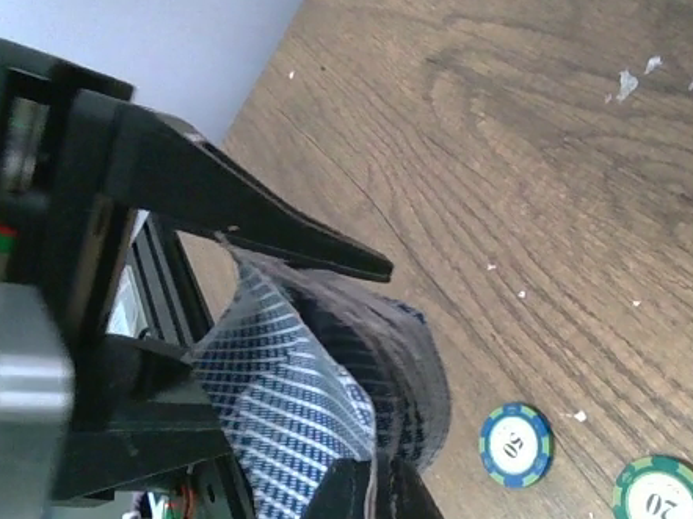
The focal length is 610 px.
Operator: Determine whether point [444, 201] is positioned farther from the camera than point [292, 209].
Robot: Yes.
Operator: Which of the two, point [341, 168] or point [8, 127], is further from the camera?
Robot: Point [341, 168].
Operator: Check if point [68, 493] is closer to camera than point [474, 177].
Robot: Yes.
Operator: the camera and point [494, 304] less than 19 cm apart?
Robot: No.
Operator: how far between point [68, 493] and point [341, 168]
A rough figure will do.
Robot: About 34 cm.
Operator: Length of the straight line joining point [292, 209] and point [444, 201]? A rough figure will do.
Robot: About 23 cm.
